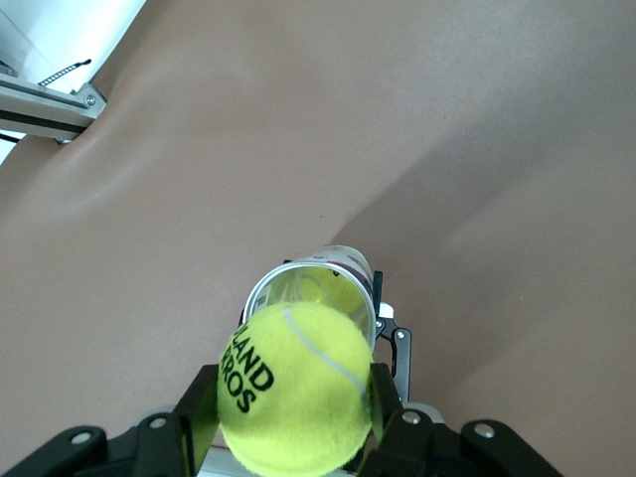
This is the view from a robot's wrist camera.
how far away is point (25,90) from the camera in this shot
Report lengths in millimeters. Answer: ~364 mm
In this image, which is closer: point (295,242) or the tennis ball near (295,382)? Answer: The tennis ball near (295,382)
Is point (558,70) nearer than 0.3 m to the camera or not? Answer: Nope
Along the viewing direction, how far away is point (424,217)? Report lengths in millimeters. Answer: ~412 mm
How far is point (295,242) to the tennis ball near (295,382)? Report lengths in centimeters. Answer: ~30.8 cm
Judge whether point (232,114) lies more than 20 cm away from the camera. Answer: Yep
